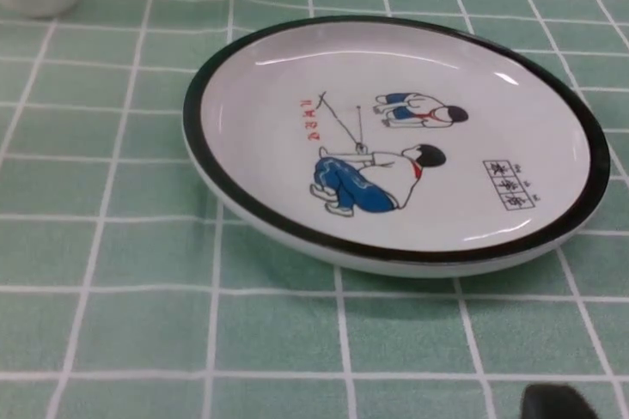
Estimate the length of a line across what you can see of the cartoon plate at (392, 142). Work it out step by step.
Actual size: about 18.7 cm
Edges: (184, 108), (606, 186)
Apparent size = sqrt((606 - 184)^2 + (186 - 108)^2) = 429 px
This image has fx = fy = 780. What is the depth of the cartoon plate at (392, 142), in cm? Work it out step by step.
Depth = focal length * actual size / apparent size = 780 * 18.7 / 429 = 34.0 cm
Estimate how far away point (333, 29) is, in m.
0.41
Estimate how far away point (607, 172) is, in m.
0.34
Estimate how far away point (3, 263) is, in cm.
29.7
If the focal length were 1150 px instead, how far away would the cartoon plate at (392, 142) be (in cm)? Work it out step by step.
Depth = focal length * actual size / apparent size = 1150 * 18.7 / 429 = 50.1 cm
